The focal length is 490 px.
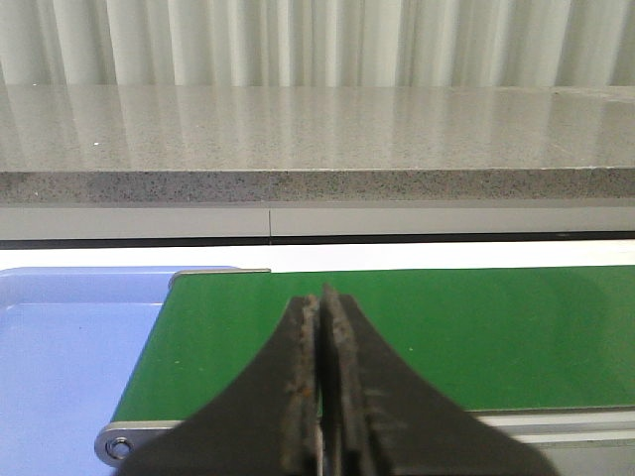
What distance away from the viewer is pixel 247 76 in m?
1.086

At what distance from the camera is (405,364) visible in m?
0.084

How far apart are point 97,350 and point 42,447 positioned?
0.096m

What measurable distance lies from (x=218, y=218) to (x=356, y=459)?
0.523 meters

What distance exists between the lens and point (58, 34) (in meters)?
1.049

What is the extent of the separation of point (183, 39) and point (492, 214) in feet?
2.533

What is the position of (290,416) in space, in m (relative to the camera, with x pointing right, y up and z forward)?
(-0.004, -0.028, 0.068)

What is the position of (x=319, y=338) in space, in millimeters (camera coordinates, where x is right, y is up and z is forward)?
(0, -28, 112)

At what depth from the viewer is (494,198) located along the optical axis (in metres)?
0.570

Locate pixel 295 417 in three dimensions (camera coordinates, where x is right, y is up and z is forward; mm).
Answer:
(-3, -28, 68)

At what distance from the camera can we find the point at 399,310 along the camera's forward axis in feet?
1.128

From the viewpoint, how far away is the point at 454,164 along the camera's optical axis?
56.9 centimetres

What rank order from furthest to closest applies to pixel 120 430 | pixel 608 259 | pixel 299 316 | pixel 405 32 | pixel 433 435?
1. pixel 405 32
2. pixel 608 259
3. pixel 120 430
4. pixel 299 316
5. pixel 433 435

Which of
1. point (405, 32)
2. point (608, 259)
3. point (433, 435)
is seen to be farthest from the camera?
point (405, 32)

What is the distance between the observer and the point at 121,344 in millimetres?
411

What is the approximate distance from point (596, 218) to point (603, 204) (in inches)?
0.74

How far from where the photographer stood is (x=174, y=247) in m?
0.585

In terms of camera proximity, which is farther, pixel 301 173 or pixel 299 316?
pixel 301 173

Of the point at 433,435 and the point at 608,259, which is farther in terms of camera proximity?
the point at 608,259

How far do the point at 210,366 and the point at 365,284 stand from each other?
0.137 meters

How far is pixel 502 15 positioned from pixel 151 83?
2.526 feet

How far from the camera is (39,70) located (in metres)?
1.108

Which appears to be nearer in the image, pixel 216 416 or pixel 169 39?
pixel 216 416
